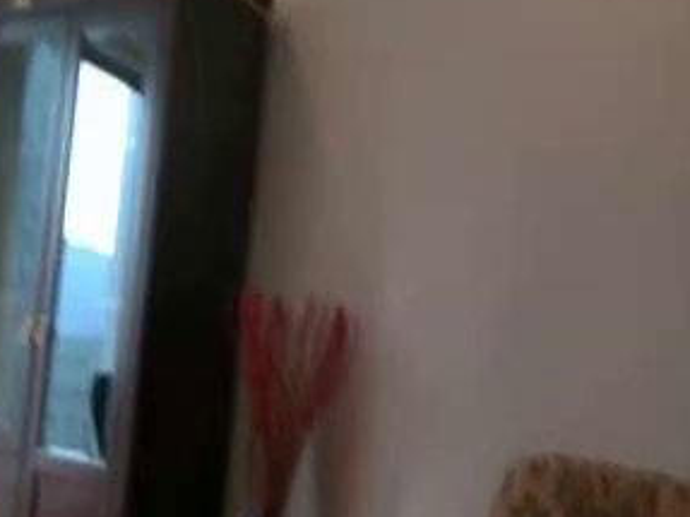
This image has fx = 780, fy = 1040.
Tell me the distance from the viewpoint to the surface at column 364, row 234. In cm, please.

The camera is 262.1 cm from the surface at column 364, row 234.

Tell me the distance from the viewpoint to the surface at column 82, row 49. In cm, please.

The camera is 286.3 cm from the surface at column 82, row 49.

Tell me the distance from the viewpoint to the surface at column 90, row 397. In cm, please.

The camera is 264.7 cm from the surface at column 90, row 397.

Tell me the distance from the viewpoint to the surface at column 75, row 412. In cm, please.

The camera is 267.1 cm from the surface at column 75, row 412.

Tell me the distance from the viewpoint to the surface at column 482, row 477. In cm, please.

The camera is 222.2 cm from the surface at column 482, row 477.

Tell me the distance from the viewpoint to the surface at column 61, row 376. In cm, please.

The camera is 272.6 cm from the surface at column 61, row 376.

